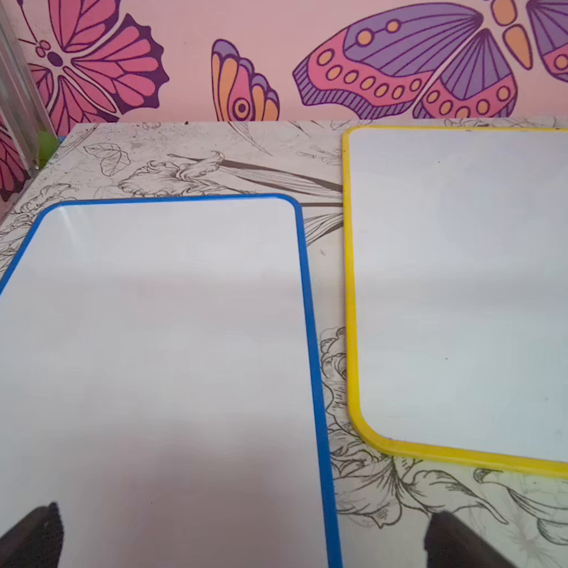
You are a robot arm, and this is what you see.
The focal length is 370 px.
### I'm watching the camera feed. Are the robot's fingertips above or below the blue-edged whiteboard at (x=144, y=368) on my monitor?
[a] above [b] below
[b] below

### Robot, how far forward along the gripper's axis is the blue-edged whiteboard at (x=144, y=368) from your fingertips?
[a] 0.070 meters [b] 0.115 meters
[b] 0.115 meters

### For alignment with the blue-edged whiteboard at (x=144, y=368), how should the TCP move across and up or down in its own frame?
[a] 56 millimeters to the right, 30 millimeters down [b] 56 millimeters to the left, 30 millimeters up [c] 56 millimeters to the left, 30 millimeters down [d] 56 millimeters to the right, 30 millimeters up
[c] 56 millimeters to the left, 30 millimeters down

